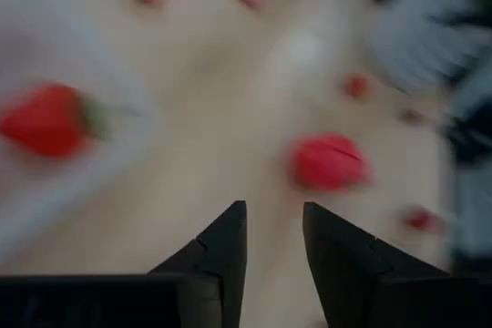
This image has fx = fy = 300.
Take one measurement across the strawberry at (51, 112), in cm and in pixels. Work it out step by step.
Real span ≈ 3.7 cm
Edge pixels: (32, 152), (65, 86)
Apparent span = √((65 − 32)² + (152 − 86)²) = 74 px
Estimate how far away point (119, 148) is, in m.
0.19
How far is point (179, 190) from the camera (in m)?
0.20
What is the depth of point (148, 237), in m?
0.17
